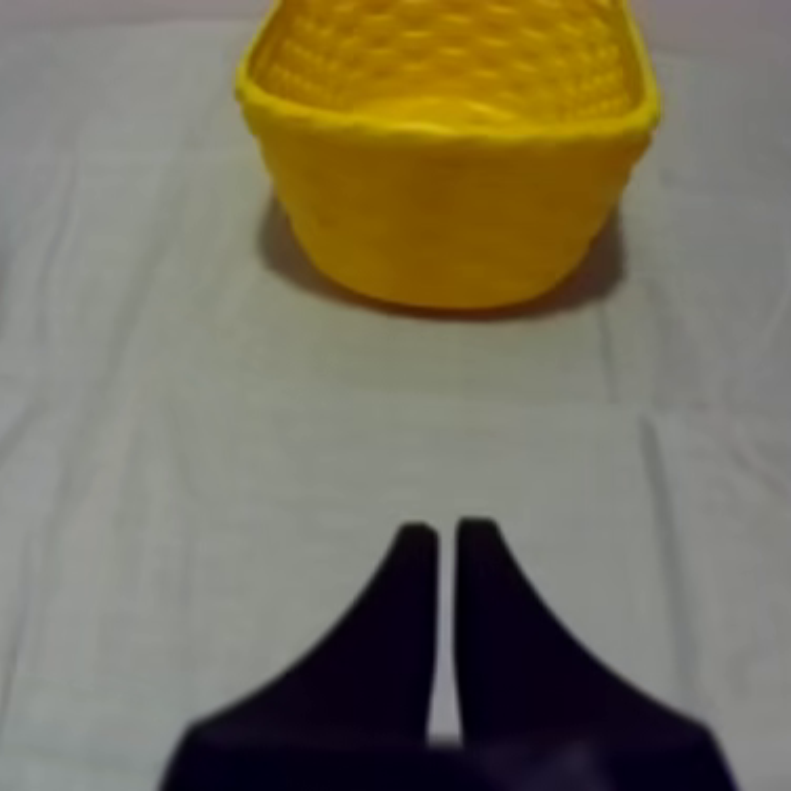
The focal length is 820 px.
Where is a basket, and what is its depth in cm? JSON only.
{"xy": [453, 209], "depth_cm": 31.5}
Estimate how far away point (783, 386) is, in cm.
37.1
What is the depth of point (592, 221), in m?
0.35
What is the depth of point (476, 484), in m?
0.32
